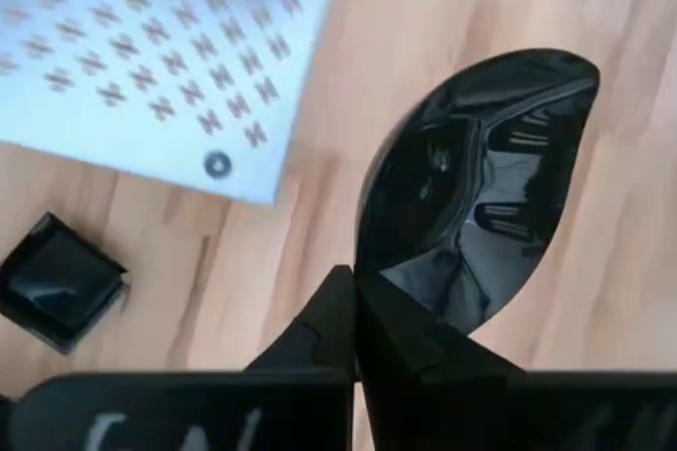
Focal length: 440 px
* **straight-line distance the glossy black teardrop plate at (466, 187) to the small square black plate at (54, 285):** 9.8 inches
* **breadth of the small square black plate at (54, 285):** 2.4 inches
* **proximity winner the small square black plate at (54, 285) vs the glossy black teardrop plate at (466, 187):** The glossy black teardrop plate
